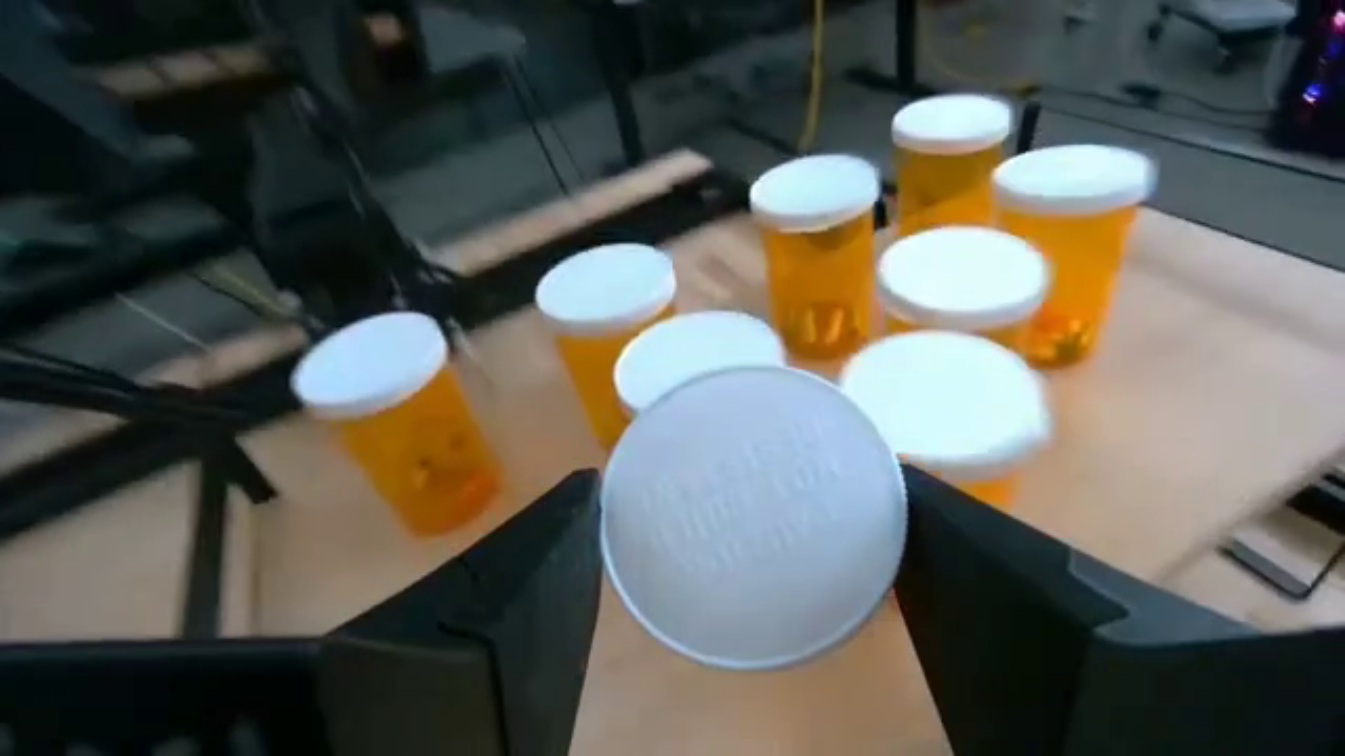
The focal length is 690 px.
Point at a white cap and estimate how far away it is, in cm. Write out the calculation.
Location: (753, 492)
Endpoints: (753, 368), (753, 668)
Size in the image = 668 - 368 = 300 px
True size ≈ 4.5 cm
Distance from the camera = focal length * true size / size in the image = 690 * 4.5 / 300 = 10.3 cm
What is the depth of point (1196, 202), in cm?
209.8
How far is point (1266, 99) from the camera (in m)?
2.515
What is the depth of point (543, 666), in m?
0.073
